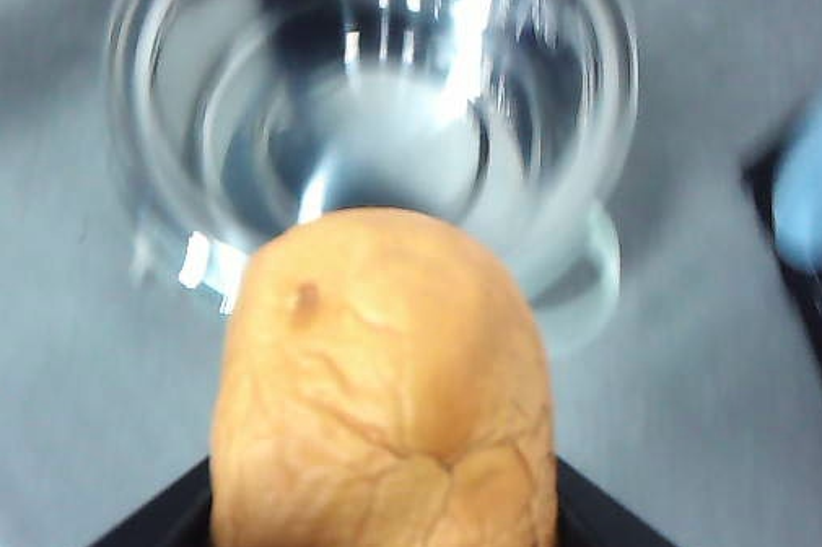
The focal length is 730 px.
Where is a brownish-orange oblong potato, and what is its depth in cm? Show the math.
Position in the image: (383, 455)
Edge pixels: (212, 446), (552, 451)
Size in the image = √((552 - 212)² + (451 - 446)²) = 340 px
Real size ≈ 4.5 cm
Depth = focal length × real size / size in the image = 730 × 4.5 / 340 = 9.7 cm
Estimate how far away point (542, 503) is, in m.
0.096
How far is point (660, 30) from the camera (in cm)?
48.0
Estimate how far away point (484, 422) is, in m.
0.092
